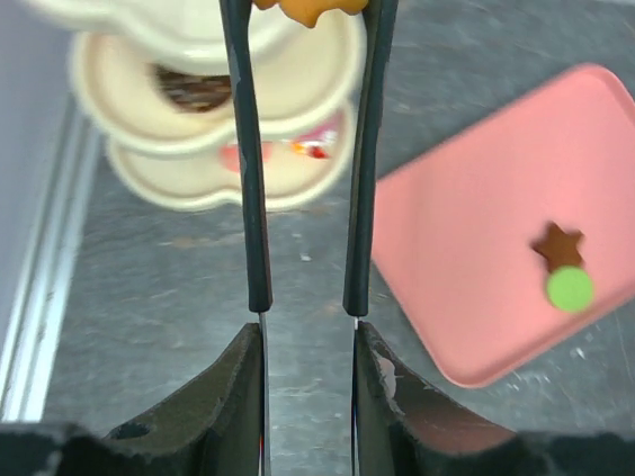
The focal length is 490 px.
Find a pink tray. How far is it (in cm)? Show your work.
Position in the image: (562, 162)
Opposite edges: (474, 126), (591, 320)
Span in the image = √((591 - 474)² + (320 - 126)²) = 227 px
Actual span ≈ 22.3 cm
Distance from the camera = focal length · actual span / span in the image = 490 · 22.3 / 227 = 48.1 cm
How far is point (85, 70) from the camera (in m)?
0.355
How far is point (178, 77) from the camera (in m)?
0.332
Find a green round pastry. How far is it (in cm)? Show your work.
Position in the image: (569, 281)
Opposite edges: (566, 267), (573, 311)
Span in the image = √((573 - 566)² + (311 - 267)²) = 45 px
Actual span ≈ 4.3 cm
Distance from the camera = focal length · actual span / span in the image = 490 · 4.3 / 45 = 46.8 cm
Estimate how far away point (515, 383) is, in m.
0.474
